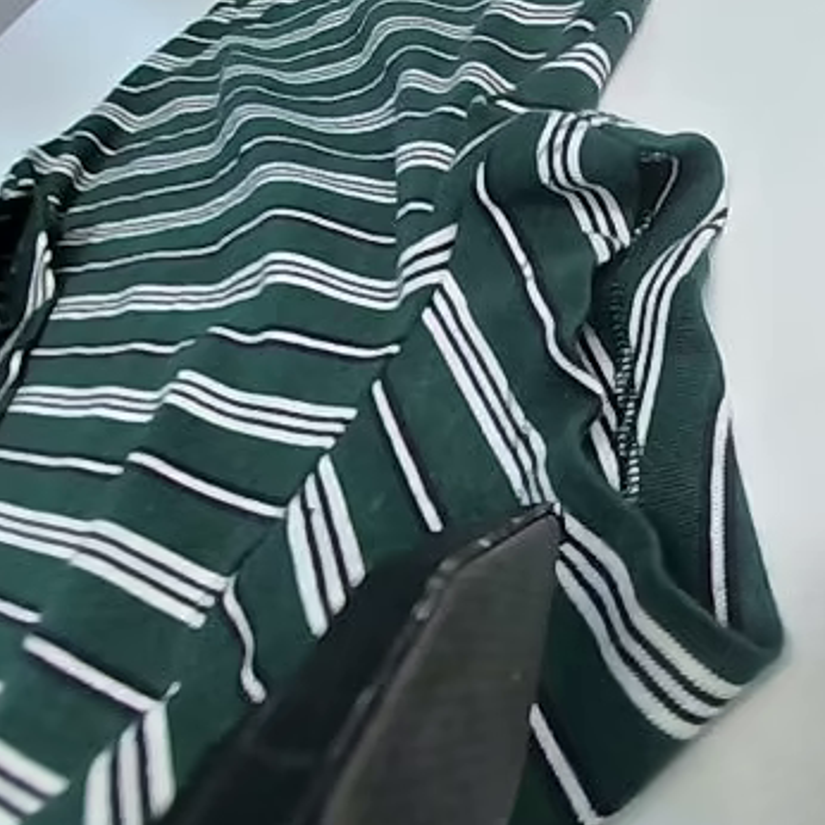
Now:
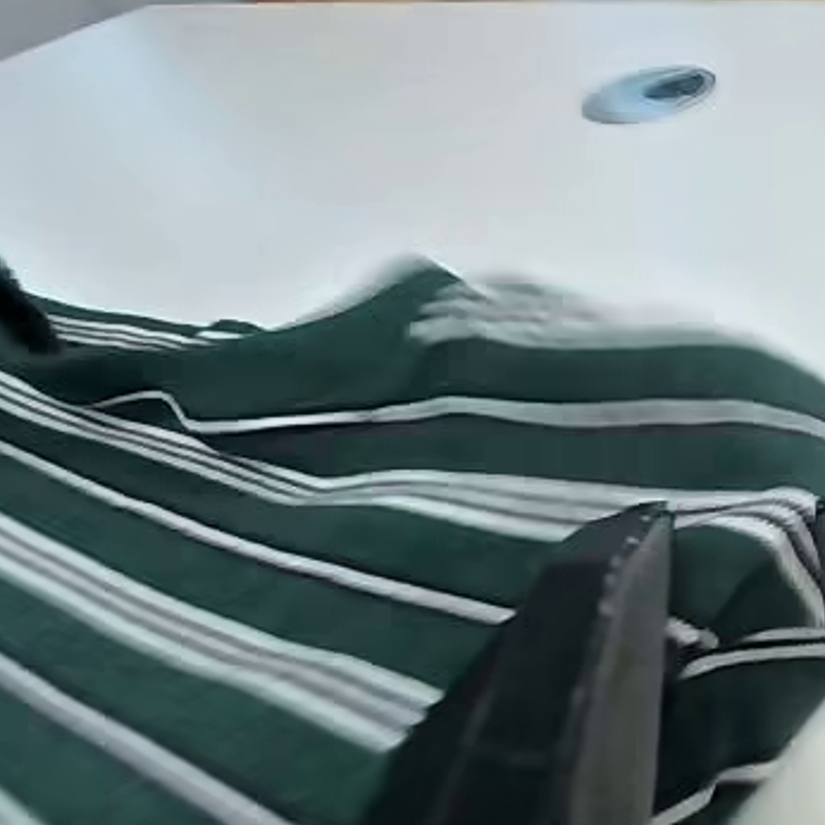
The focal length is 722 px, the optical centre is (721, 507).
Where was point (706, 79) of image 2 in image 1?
out of view
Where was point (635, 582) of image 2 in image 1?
on the gripper
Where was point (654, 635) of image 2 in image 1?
on the gripper
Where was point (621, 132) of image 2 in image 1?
out of view
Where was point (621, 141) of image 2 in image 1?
out of view
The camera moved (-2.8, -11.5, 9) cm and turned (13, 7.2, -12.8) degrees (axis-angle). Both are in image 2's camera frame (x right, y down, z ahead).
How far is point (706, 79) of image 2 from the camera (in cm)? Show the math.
Same point in image 1: out of view, so can't triangulate
Depth ≈ 31.8 cm
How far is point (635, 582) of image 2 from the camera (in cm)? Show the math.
Same point in image 1: it moves with the camera, so can't triangulate
Depth ≈ 7.5 cm
